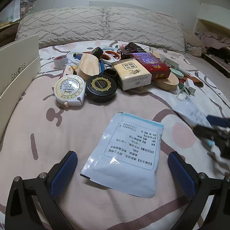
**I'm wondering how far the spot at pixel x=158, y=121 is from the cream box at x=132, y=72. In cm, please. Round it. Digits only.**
9

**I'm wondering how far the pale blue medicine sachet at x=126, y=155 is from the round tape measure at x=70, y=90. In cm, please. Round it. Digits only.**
12

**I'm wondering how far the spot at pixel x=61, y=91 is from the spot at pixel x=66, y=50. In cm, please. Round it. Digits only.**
33

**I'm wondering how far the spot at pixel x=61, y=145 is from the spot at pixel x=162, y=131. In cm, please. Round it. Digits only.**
12

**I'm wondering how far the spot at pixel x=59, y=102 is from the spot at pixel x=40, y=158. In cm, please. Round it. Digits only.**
9

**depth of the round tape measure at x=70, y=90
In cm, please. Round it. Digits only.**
15

